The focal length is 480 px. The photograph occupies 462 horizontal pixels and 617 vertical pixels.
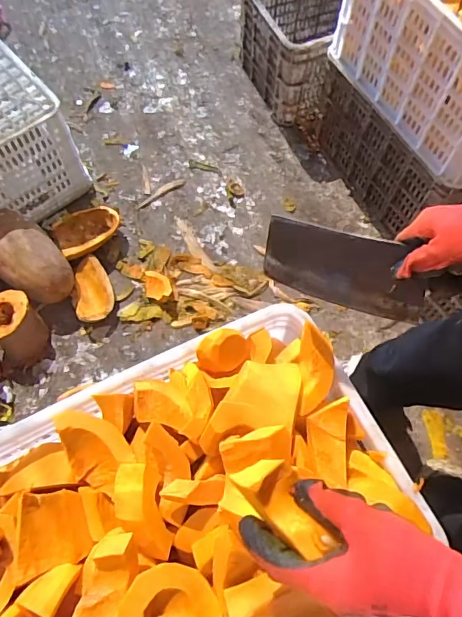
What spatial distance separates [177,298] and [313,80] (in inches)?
28.74

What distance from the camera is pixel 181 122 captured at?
141.9cm

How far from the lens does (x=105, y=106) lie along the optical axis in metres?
1.426

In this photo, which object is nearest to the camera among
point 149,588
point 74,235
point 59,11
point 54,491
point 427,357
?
point 149,588

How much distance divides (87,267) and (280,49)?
739 millimetres

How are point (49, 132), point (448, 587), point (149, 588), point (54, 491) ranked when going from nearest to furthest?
point (448, 587), point (149, 588), point (54, 491), point (49, 132)

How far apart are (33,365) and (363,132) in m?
0.978

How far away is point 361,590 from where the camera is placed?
1.013 feet

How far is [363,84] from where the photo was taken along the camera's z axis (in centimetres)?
114.4

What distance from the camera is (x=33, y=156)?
43.94 inches

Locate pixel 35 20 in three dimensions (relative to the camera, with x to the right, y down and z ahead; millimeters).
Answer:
(-612, -896, 1522)

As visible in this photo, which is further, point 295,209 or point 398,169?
point 295,209

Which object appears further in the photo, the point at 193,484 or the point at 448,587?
the point at 193,484

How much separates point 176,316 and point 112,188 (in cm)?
42.3

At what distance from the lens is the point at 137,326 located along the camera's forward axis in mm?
1158

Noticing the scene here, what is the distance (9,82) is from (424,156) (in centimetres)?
94.4

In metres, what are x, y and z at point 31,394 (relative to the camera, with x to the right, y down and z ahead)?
(-0.443, 0.191, 1.069)

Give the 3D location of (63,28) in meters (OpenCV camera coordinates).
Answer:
(-0.524, -0.873, 1.522)

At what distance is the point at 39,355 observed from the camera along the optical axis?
111.6cm

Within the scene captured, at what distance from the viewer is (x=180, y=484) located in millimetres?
484

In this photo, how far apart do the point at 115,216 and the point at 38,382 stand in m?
0.453

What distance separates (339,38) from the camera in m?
1.138

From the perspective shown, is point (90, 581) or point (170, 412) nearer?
point (90, 581)
